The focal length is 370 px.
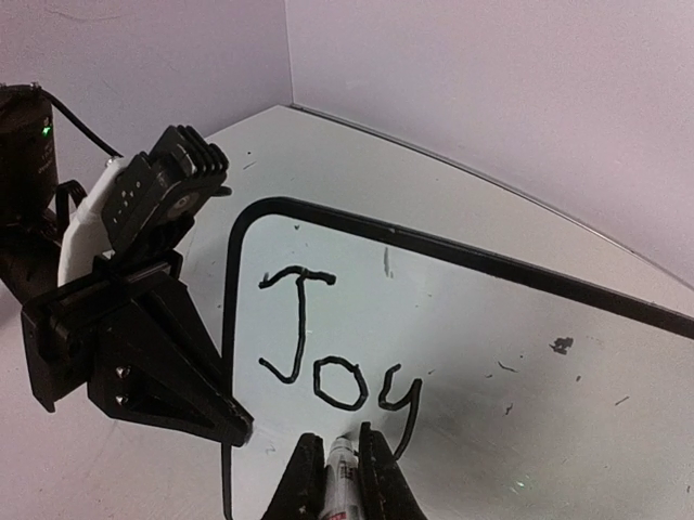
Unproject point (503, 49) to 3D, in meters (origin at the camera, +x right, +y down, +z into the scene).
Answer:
(0.216, -0.277, 0.403)

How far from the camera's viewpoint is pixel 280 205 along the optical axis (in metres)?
0.118

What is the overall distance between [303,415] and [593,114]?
469 mm

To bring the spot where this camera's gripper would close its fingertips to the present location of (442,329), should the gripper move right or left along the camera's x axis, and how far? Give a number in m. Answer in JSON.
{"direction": "right", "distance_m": 0.029}

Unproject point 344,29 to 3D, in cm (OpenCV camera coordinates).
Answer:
(1.0, -39.7, 56.0)

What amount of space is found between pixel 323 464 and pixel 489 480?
0.074m

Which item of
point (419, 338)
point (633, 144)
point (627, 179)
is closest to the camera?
point (419, 338)

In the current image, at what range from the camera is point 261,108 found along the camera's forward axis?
27.98 inches

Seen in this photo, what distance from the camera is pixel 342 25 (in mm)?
558

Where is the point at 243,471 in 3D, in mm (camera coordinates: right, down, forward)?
(-48, 107, 165)

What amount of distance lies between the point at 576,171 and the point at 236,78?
1.942ft

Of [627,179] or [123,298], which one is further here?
[627,179]

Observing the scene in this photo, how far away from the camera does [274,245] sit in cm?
12.2

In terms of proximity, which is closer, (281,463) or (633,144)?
(281,463)

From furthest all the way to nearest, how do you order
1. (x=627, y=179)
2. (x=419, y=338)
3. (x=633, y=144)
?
1. (x=627, y=179)
2. (x=633, y=144)
3. (x=419, y=338)

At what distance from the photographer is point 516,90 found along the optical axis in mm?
425

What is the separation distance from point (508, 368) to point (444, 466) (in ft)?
0.154

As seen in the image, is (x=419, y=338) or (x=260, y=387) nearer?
(x=419, y=338)

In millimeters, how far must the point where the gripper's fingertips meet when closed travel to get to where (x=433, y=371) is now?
36

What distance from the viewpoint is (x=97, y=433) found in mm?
252

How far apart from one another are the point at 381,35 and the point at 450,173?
25.4 cm

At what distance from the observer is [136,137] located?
534 millimetres

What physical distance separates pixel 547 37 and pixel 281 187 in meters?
0.401

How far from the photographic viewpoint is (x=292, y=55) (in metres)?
0.679

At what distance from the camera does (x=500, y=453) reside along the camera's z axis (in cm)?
10.8

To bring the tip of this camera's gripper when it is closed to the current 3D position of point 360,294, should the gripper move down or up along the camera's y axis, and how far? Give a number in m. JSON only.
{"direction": "up", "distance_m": 0.041}

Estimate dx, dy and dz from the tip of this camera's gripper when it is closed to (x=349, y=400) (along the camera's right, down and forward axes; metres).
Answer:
(0.002, -0.002, 0.032)
